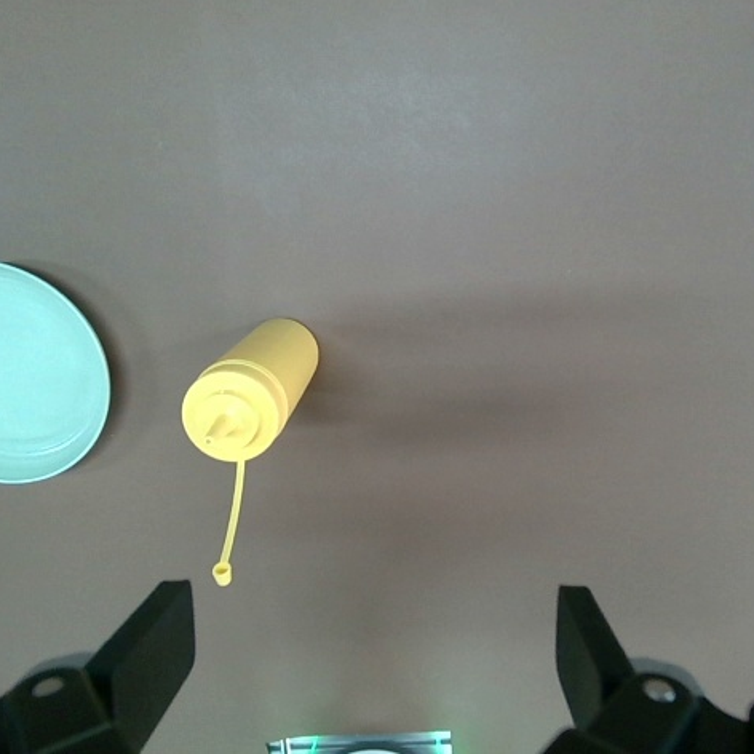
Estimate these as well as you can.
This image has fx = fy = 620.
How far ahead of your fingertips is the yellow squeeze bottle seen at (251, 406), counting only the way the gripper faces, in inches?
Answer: Close to 8.7 in.
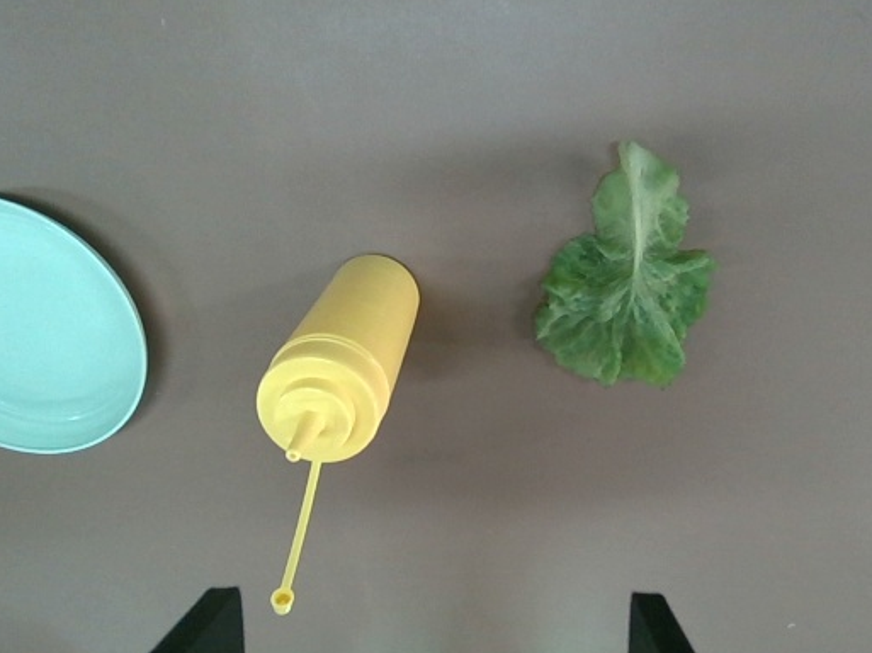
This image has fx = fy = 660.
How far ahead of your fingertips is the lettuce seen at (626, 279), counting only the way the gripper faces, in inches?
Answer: Close to 11.5 in.
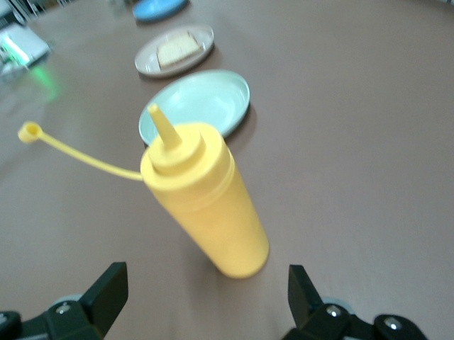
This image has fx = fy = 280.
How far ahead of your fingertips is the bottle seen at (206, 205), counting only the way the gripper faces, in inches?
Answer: Close to 0.9 in.
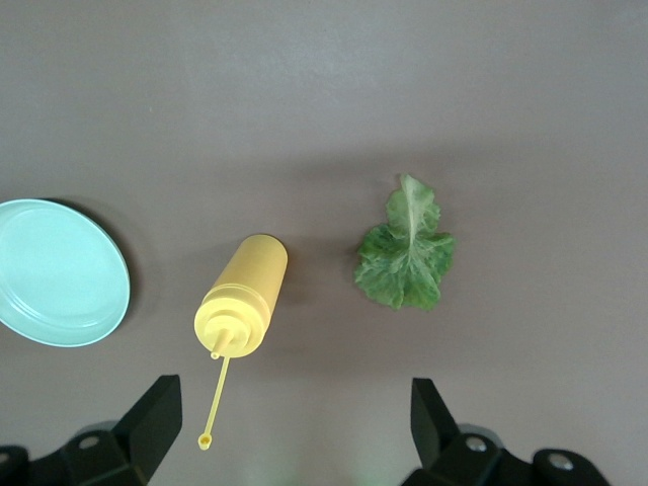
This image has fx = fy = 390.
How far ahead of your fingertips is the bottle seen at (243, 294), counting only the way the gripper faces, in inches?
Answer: Close to 7.1 in.
